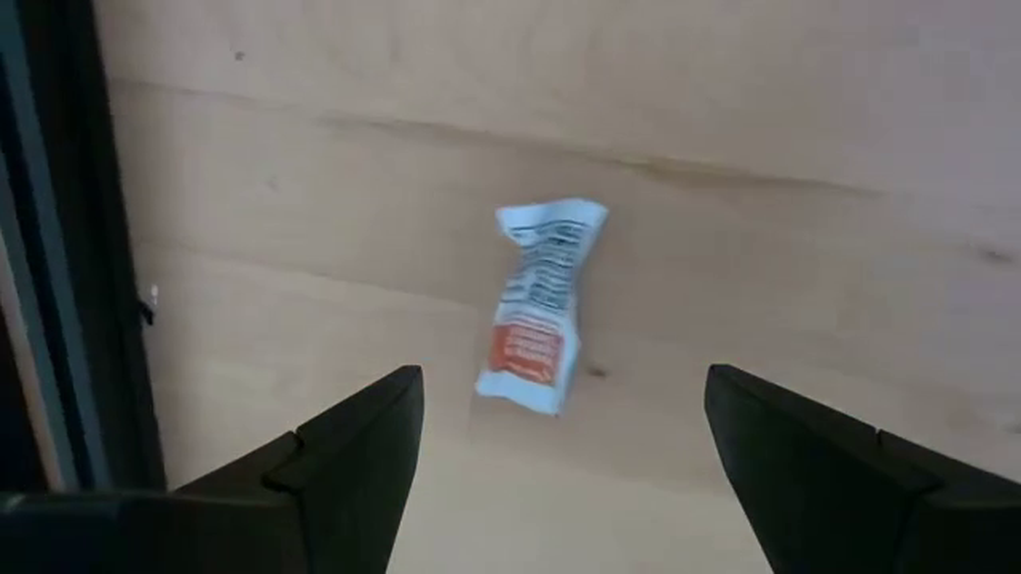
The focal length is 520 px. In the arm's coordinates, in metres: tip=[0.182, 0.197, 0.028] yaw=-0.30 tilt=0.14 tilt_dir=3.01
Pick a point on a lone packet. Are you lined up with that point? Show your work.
Lone packet: pixel (540, 306)
Spot straight below the gripper: (571, 307)
Gap right in the picture ≈ -0.009 m
Gap up in the picture ≈ -0.001 m
Picture right, in the arm's axes = (cos(yaw), sin(yaw)) = (cos(-0.30), sin(-0.30)) = (0.955, -0.296)
Picture up, in the arm's axes = (-sin(yaw), cos(yaw)) = (0.296, 0.955)
Move = gap right × picture right + gap up × picture up = -0.009 × (0.955, -0.296) + (-0.001) × (0.296, 0.955) = (-0.009, 0.002) m
Target = tip + move = (0.182, 0.197) + (-0.009, 0.002) = (0.173, 0.199) m
Distance to move = √((-0.009)² + 0.002²) = 0.009 m
Lined up (within 0.02 m)? 0.009 < 0.02, so yes
